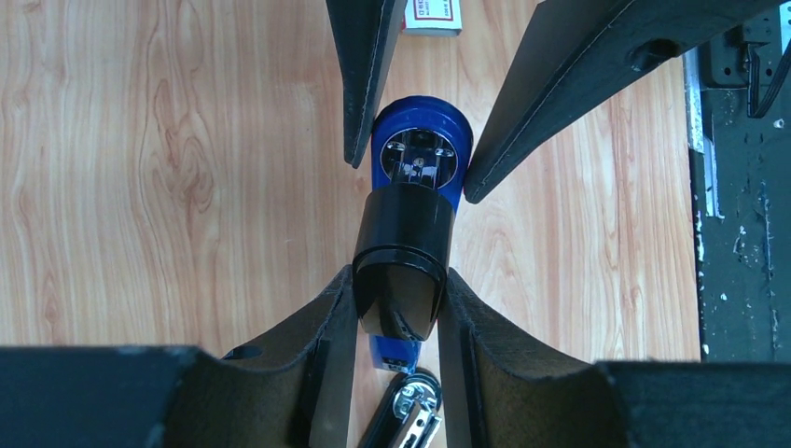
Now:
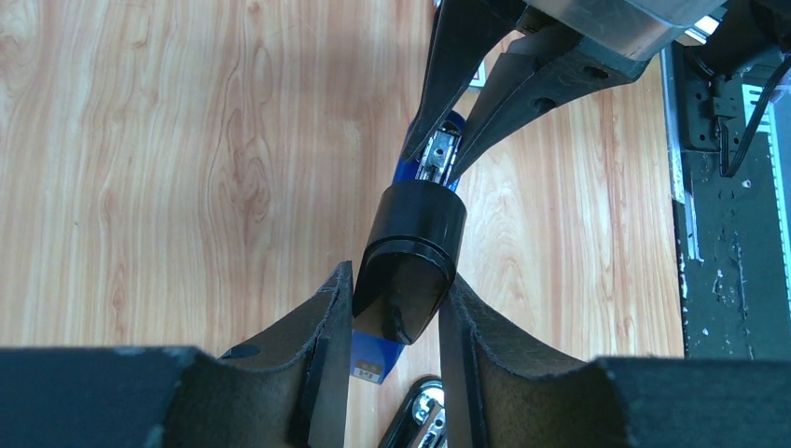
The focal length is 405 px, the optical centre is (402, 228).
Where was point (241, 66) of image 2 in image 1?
[162, 26]
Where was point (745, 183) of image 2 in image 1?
[778, 123]
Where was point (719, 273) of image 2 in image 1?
[742, 231]
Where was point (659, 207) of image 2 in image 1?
[672, 159]
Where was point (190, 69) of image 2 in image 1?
[100, 34]
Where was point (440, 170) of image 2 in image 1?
moved
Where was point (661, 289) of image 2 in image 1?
[674, 253]
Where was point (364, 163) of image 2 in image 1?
[321, 133]
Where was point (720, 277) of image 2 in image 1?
[743, 235]
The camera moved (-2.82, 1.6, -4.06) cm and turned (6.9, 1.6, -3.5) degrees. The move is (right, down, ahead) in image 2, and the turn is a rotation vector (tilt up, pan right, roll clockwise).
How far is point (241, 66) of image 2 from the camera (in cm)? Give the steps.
Same point in image 1: (162, 26)
Lens distortion: small
With the camera's turn undone = (162, 26) rotated by (-6.9, -1.6, 3.5) degrees = (171, 67)
Shift in x = 171 - 241 = -70 px
Pixels from centre = 171 - 402 = -231 px
Depth = (focal length · move right - pixels from centre · move ahead) / shift = (405 · (-2.82) - (-231) · (-4.06)) / (-70) = (-1142.1 - 937.86) / (-70) = -2079.96 / (-70) = 29.7 cm
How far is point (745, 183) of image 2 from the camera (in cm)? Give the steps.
Same point in image 1: (778, 123)
Lens distortion: small
With the camera's turn undone = (778, 123) rotated by (-6.9, -1.6, 3.5) degrees = (754, 197)
Shift in y = 197 - 183 = 14 px
Pixels from centre = 197 - 228 = -31 px
Depth = (focal length · move down - pixels from centre · move ahead) / shift = (405 · 1.6 - (-31) · (-4.06)) / 14 = (648 - 125.86) / 14 = 522.14 / 14 = 37.3 cm
